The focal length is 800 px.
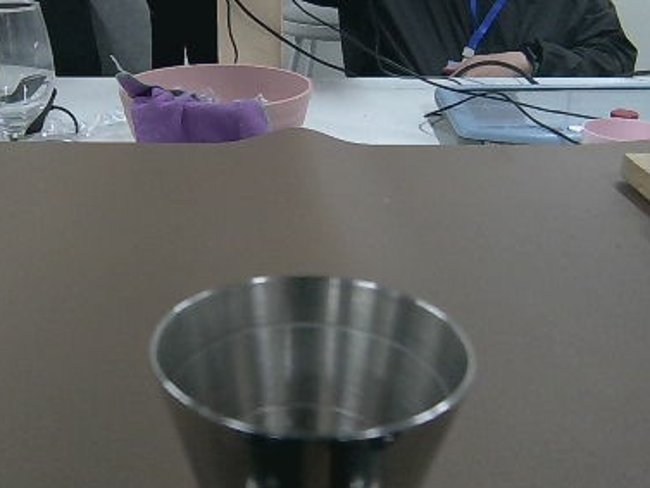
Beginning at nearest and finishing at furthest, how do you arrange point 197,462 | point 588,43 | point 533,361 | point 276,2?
1. point 197,462
2. point 533,361
3. point 276,2
4. point 588,43

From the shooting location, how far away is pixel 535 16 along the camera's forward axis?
1.53 metres

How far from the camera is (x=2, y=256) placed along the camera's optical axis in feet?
1.34

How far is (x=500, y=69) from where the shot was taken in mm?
1355

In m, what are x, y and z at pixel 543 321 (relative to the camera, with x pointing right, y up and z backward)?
(0.096, -0.034, -0.369)

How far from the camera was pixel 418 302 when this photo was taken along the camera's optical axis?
0.14 meters

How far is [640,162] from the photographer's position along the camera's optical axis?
0.52 m

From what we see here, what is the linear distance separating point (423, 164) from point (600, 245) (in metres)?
0.15

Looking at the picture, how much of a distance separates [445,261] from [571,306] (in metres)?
0.07

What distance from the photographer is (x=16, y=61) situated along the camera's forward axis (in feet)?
2.07

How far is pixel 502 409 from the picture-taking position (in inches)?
12.11

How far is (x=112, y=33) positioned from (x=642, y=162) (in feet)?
3.46

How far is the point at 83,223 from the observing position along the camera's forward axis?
1.479 ft

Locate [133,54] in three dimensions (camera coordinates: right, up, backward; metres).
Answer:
(-0.335, 0.333, -1.369)

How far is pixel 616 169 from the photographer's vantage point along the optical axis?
0.56m

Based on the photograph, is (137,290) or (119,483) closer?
(119,483)

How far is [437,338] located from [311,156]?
0.44 m

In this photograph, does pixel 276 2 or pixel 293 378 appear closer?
pixel 293 378

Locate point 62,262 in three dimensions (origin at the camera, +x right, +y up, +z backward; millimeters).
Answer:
(-135, -10, -404)

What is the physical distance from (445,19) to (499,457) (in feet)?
4.37

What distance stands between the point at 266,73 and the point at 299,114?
12.7 centimetres

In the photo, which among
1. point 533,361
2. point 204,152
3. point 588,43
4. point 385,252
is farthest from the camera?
point 588,43

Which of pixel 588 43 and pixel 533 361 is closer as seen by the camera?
pixel 533 361
